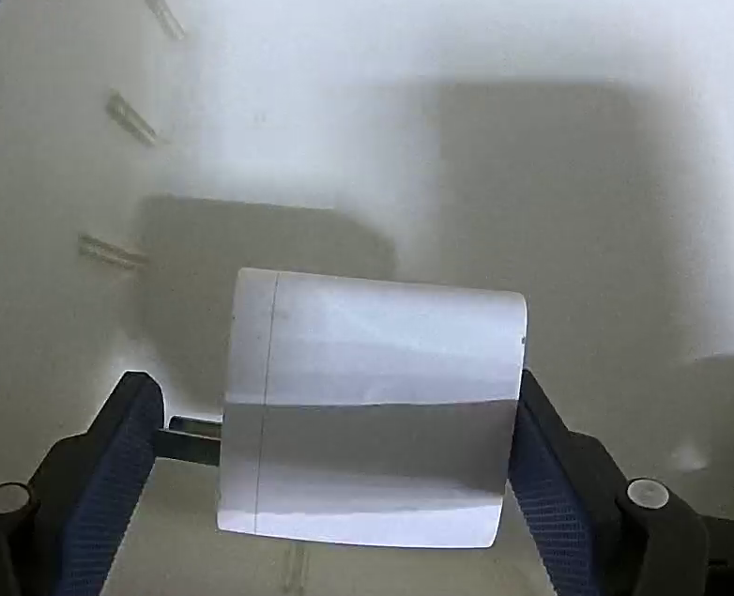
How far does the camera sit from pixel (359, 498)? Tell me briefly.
The distance from the camera to pixel (359, 498) is 10.8 centimetres.

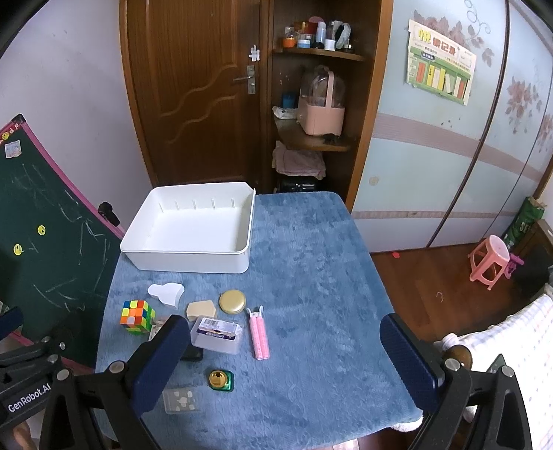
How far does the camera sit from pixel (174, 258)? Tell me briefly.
The distance from the camera to pixel (174, 258) is 44.8 centimetres.

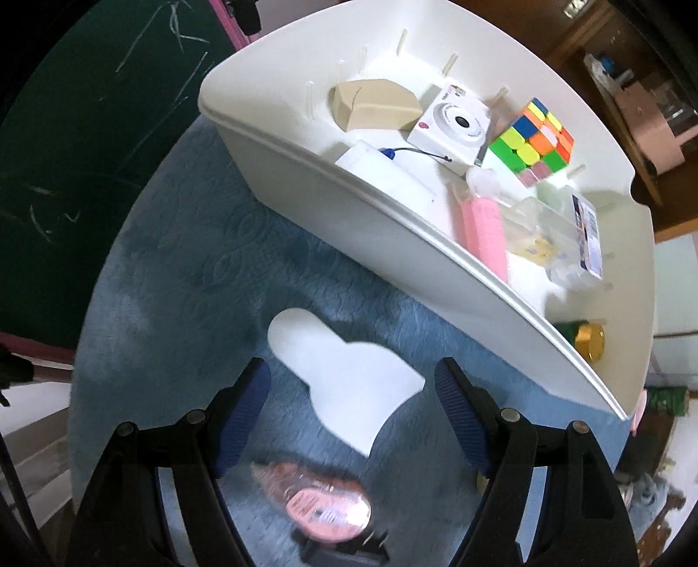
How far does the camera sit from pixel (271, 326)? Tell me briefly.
The distance from the camera to pixel (271, 326) is 12.6 centimetres.

